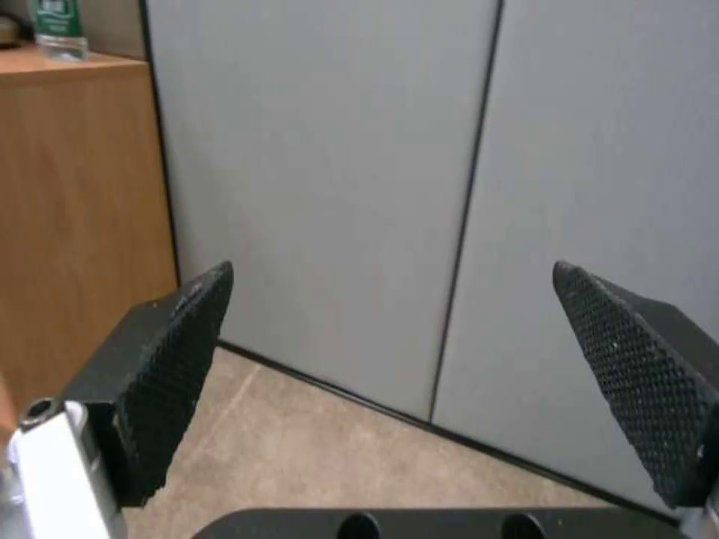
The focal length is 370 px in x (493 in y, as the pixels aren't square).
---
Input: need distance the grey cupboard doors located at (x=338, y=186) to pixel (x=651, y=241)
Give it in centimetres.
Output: 45.7 centimeters
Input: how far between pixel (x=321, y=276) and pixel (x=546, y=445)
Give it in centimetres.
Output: 47.0 centimeters
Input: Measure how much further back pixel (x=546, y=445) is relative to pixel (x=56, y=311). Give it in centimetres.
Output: 9.5 centimeters
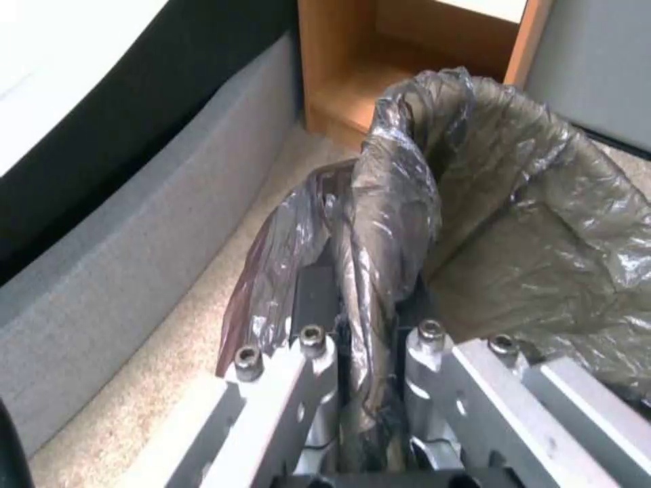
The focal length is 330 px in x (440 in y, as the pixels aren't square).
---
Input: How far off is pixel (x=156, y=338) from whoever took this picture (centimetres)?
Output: 55.5 centimeters
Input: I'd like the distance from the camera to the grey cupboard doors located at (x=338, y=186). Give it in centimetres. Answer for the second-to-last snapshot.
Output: 61.4 centimeters
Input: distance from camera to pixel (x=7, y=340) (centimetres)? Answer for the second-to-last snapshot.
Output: 50.1 centimeters
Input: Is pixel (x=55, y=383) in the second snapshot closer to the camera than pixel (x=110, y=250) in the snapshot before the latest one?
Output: Yes
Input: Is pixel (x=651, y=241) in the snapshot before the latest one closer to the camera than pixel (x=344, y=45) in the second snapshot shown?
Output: Yes
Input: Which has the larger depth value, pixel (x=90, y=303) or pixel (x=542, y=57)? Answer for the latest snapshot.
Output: Pixel (x=542, y=57)
